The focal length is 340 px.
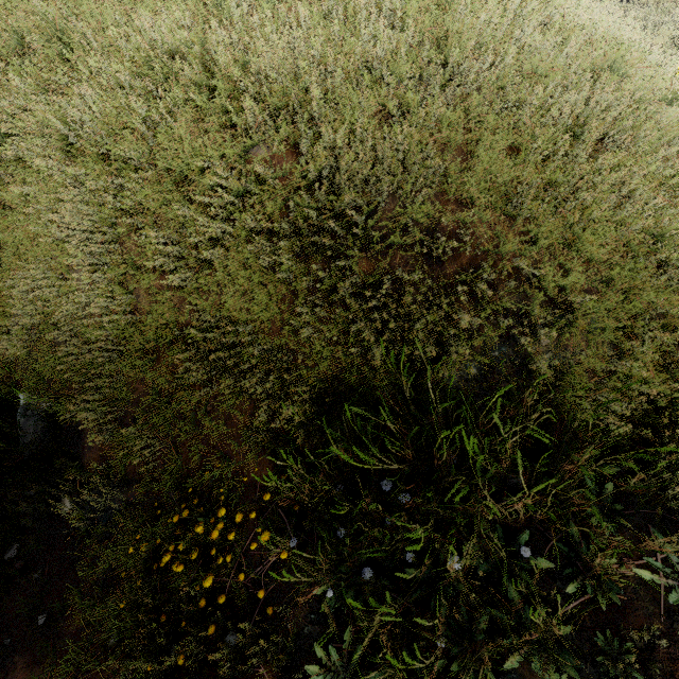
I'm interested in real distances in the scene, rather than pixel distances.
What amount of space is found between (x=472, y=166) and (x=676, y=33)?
6763mm

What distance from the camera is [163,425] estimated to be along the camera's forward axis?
237 cm

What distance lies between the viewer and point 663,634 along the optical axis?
1285 millimetres

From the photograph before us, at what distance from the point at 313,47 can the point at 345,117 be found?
1.39ft

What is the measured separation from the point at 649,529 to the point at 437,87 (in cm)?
236

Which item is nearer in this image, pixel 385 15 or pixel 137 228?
pixel 385 15

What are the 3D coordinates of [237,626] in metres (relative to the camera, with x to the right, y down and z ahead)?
(-0.51, 1.43, 1.70)

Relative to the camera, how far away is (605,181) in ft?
5.80

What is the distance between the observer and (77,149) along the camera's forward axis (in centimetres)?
230

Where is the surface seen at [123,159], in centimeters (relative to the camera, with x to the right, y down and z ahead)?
(-136, -113, 213)

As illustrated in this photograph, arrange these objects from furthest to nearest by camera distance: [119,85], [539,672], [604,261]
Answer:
[119,85] → [604,261] → [539,672]

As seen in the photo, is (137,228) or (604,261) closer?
(604,261)

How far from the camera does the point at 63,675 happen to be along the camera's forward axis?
1.77m

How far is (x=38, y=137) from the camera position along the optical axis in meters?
2.29

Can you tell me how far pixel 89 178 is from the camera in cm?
223

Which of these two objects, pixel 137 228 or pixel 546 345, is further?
pixel 137 228

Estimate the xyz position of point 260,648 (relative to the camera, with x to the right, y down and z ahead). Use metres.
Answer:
(-0.36, 1.41, 1.55)

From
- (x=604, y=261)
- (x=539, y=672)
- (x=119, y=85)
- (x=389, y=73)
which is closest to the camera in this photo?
(x=539, y=672)

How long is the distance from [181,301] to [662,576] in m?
2.86

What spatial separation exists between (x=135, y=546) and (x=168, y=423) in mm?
743

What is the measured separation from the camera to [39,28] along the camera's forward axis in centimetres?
212

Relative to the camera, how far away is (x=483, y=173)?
1.85 metres

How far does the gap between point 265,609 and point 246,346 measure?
140cm
